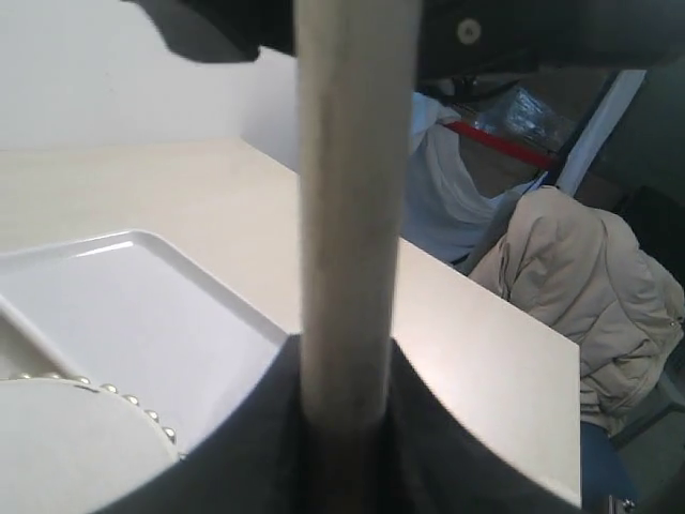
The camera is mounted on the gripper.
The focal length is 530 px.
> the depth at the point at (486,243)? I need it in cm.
147.8
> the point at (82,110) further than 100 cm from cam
No
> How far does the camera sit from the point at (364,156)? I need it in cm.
6.1
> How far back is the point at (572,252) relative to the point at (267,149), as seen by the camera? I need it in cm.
18.4
